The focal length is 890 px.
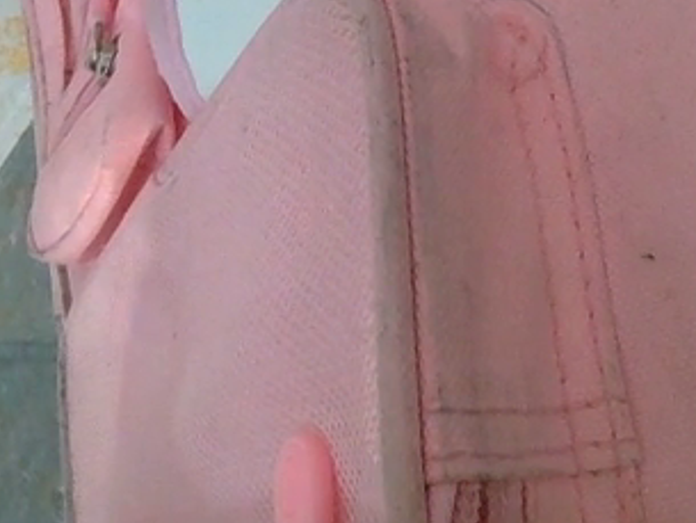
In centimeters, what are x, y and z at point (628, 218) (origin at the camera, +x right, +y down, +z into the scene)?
(4.0, -0.6, 12.2)

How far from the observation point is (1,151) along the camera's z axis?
0.586 meters

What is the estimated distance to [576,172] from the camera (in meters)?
0.127

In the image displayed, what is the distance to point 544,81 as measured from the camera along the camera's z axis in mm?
132

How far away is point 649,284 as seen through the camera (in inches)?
4.68

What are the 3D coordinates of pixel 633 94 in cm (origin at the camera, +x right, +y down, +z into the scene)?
(4.1, -2.4, 12.4)

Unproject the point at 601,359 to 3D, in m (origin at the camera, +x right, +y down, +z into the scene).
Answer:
(0.035, 0.013, 0.119)

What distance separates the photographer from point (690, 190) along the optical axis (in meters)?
0.116

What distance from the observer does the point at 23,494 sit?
544 millimetres

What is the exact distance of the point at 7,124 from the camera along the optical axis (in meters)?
0.561

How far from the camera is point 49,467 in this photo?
518 millimetres

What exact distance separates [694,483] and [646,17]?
0.214ft

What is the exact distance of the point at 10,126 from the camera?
56.3cm
